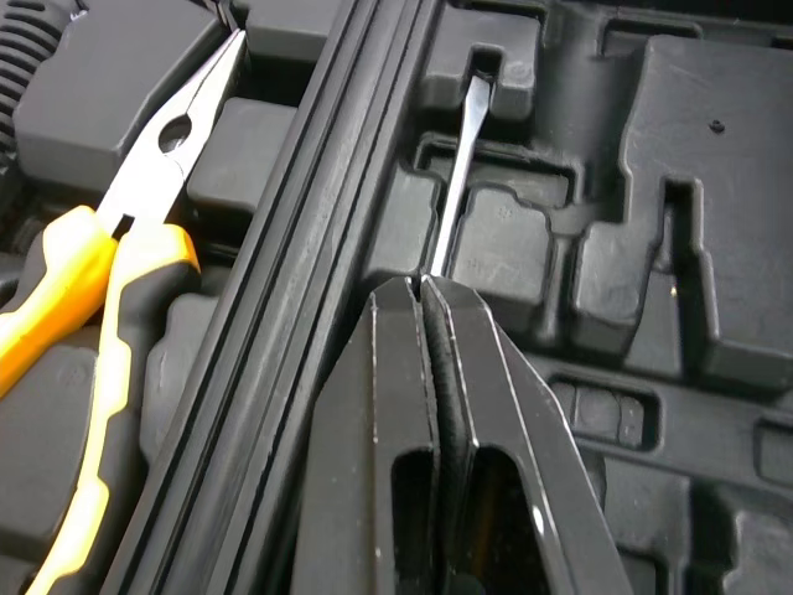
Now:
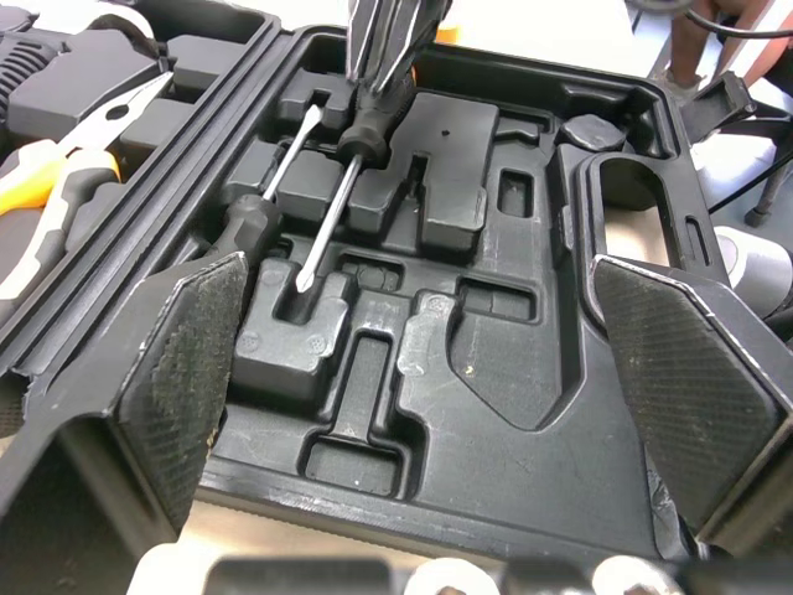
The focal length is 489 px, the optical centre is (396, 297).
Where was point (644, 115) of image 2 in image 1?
out of view
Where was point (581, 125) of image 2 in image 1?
out of view
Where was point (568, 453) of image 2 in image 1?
out of view
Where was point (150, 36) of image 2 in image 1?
out of view
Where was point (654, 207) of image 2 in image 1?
out of view
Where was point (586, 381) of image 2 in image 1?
out of view
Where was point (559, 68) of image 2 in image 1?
out of view
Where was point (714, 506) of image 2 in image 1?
on the gripper
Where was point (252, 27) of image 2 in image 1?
out of view
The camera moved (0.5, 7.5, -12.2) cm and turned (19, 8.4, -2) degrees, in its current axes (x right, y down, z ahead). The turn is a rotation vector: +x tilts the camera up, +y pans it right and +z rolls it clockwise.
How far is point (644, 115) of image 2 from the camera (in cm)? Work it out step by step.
Same point in image 1: out of view, so can't triangulate
Estimated depth ≈ 23.4 cm
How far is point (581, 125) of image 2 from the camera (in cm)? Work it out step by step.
Same point in image 1: out of view, so can't triangulate
Estimated depth ≈ 23.2 cm
